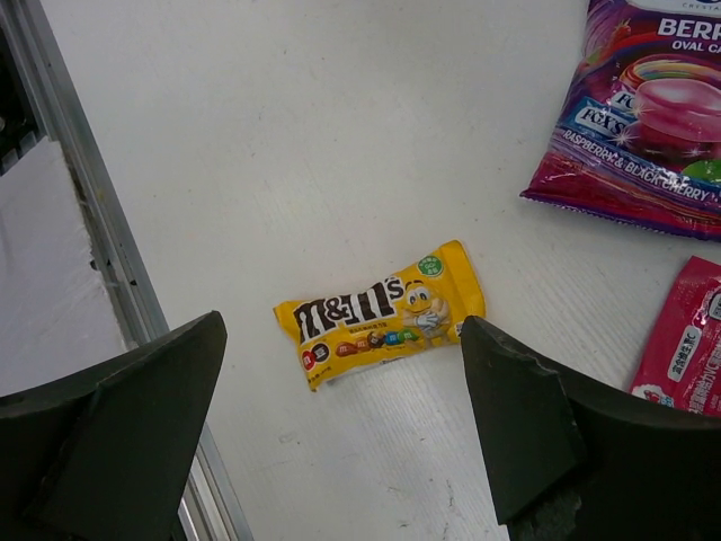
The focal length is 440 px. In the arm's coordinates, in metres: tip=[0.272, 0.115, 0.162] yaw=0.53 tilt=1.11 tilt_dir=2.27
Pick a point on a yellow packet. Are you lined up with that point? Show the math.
Yellow packet: pixel (411, 312)
Spot straight below the gripper: (418, 344)
Gap right in the image ≈ -0.003 m
Gap up in the image ≈ 0.019 m
Image right, in the arm's axes = (cos(yaw), sin(yaw)) = (cos(0.53), sin(0.53)) = (0.863, 0.506)
Image up, in the arm's axes = (-sin(yaw), cos(yaw)) = (-0.506, 0.863)
Move = gap right · image right + gap up · image up = -0.003 · (0.863, 0.506) + 0.019 · (-0.506, 0.863) = (-0.012, 0.015) m
New position = tip + move = (0.272, 0.115) + (-0.012, 0.015) = (0.260, 0.130) m
Length of the move = √((-0.012)² + 0.015²) = 0.019 m
Lined up (within 0.02 m)? 0.019 < 0.02, so yes
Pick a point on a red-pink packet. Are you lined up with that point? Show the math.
Red-pink packet: pixel (677, 374)
Spot straight below the gripper: (418, 344)
Gap right in the image ≈ 0.139 m
Gap up in the image ≈ -0.016 m
Image right, in the arm's axes = (cos(yaw), sin(yaw)) = (cos(0.53), sin(0.53)) = (0.863, 0.506)
Image up, in the arm's axes = (-sin(yaw), cos(yaw)) = (-0.506, 0.863)
Move = gap right · image right + gap up · image up = 0.139 · (0.863, 0.506) + (-0.016) · (-0.506, 0.863) = (0.128, 0.057) m
New position = tip + move = (0.272, 0.115) + (0.128, 0.057) = (0.400, 0.172) m
Length of the move = √(0.128² + 0.057²) = 0.140 m
Lined up (within 0.02 m)? 0.140 ≥ 0.02, so no
